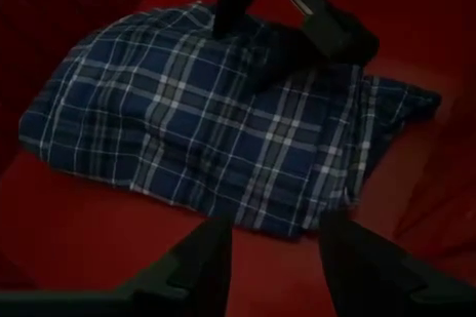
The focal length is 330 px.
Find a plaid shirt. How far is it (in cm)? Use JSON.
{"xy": [135, 129], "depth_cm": 21.7}
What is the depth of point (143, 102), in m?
0.206
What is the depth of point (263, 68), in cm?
20.9
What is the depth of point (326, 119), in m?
0.201
